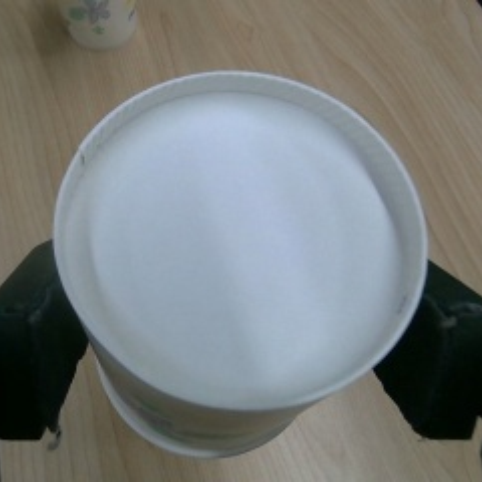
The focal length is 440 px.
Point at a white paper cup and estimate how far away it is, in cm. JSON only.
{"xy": [101, 21], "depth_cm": 31.1}
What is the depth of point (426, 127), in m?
0.31
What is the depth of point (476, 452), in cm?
22.9
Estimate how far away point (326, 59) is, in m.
0.33
